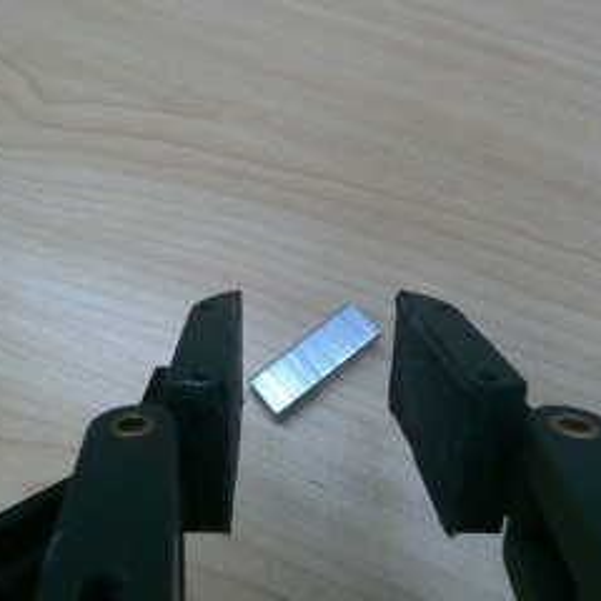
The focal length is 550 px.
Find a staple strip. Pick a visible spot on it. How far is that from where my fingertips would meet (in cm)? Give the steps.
Where the fingertips would meet: pixel (314, 332), depth ≈ 11.2 cm
Staple strip: pixel (316, 361), depth ≈ 14.3 cm
Forward = object depth - fingertip depth = 14.3 - 11.2 = 3.1 cm
Right of the fingertips ≈ 0.3 cm
Down from the fingertips ≈ 1.0 cm
Total distance = √(forward² + right² + down²) = √(3.1² + 0.3² + 1.0²) = 3.3 cm
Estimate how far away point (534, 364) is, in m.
0.147
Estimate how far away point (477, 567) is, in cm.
12.6
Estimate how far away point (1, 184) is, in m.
0.188
